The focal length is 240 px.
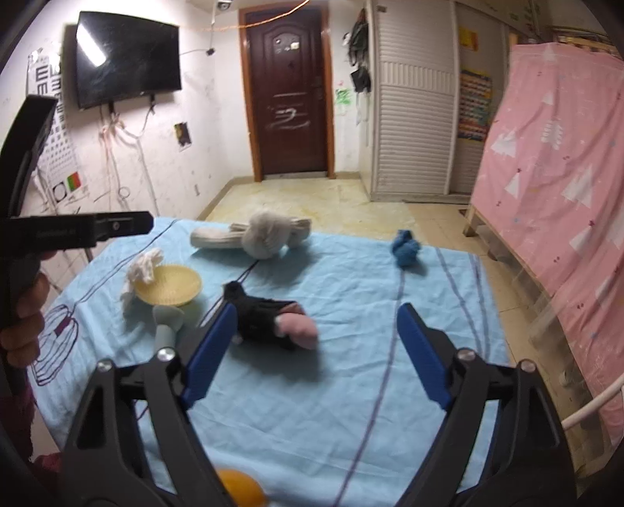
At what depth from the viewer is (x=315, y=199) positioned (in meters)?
2.139

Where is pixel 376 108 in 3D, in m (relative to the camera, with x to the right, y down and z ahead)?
(0.469, -1.062, 1.595)

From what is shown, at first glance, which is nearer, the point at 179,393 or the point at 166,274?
the point at 179,393

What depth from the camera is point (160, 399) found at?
0.153 feet

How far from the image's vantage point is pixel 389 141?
1755 mm

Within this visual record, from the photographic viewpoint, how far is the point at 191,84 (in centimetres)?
146.7

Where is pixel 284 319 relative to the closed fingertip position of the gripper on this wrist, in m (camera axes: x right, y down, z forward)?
(-0.024, 0.016, 0.036)

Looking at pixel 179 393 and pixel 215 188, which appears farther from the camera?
pixel 215 188

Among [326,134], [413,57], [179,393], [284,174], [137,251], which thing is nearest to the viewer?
[179,393]

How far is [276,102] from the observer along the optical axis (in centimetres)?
216.9

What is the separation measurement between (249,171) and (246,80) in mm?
1034

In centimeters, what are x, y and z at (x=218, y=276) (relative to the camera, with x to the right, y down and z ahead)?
(-11.2, 3.5, 25.7)

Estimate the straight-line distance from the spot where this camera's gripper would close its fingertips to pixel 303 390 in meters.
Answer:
0.073

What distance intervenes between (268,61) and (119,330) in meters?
2.634

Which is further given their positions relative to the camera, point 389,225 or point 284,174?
point 284,174

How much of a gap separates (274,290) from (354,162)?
2.475m

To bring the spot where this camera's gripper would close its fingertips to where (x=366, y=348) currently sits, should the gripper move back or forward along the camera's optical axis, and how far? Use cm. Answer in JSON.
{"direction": "forward", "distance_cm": 5.0}

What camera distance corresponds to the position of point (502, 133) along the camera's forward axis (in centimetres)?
104.8

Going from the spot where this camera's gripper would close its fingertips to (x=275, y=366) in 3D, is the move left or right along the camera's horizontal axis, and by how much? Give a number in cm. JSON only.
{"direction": "left", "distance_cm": 3.2}

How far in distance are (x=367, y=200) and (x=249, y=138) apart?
140.0 centimetres

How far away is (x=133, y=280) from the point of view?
0.190m

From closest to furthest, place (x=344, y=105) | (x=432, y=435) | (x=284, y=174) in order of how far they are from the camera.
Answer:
(x=432, y=435) → (x=344, y=105) → (x=284, y=174)

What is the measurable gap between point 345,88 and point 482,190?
159.7 centimetres

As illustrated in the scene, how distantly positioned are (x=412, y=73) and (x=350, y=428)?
2.066 meters

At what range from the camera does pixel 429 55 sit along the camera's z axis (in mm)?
1278

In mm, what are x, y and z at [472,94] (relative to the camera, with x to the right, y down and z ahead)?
(1373, -1323, 1452)

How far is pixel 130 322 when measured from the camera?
7.64 inches
